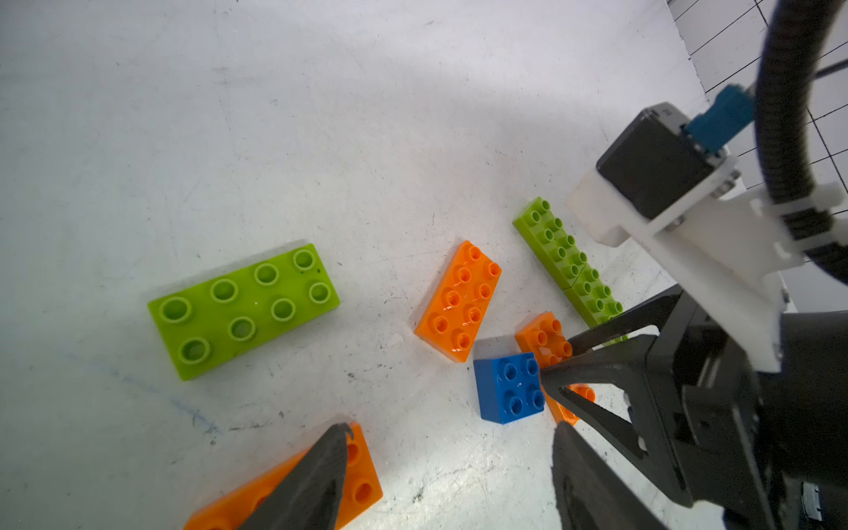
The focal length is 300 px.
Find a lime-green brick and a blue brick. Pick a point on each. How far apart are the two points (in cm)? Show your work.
Lime-green brick: pixel (222, 317), depth ≈ 11.8 cm
Blue brick: pixel (510, 396), depth ≈ 16.1 cm
Gap in the image plane ≈ 13.4 cm
Depth gap = 16.1 - 11.8 = 4.3 cm
Distance = sqrt(gap in the image plane^2 + depth gap^2) = sqrt(13.4^2 + 4.3^2) = 14.1 cm
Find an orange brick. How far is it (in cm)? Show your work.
Position in the image: (448, 326)
Edges: (438, 350), (486, 256)
Size in pixels = sqrt((486 - 438)^2 + (350 - 256)^2) = 106 px
True size ≈ 6.4 cm
Depth = focal length * true size / size in pixels = 300 * 6.4 / 106 = 18.1 cm
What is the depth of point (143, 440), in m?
0.107
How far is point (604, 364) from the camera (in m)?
0.139
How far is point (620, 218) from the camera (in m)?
0.120
